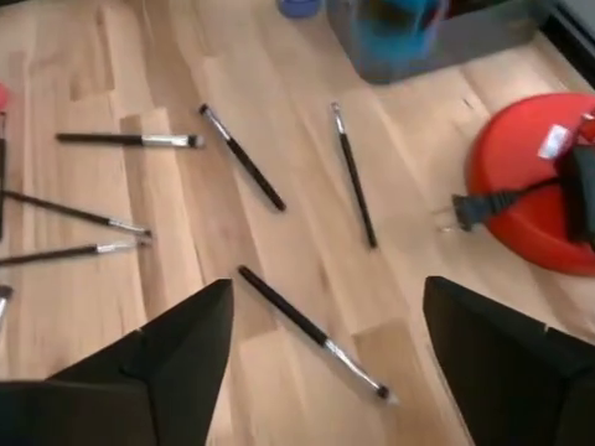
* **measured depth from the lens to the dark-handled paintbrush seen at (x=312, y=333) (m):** 0.266
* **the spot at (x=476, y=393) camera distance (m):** 0.081
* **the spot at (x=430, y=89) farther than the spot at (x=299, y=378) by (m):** 0.102
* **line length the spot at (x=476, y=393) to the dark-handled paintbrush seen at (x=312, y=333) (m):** 0.190
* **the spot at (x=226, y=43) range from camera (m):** 0.408
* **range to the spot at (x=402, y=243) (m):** 0.296
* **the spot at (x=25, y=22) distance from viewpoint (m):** 0.447
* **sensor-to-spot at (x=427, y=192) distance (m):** 0.313
